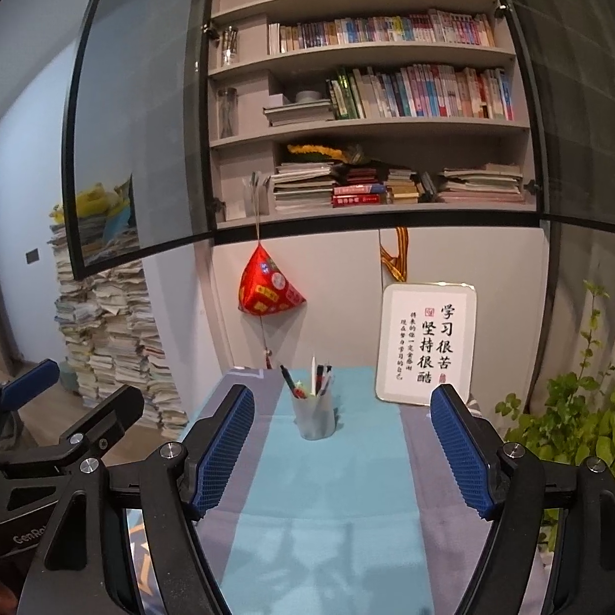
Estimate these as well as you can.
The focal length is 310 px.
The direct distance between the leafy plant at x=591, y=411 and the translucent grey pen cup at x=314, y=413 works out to 65.6 cm.
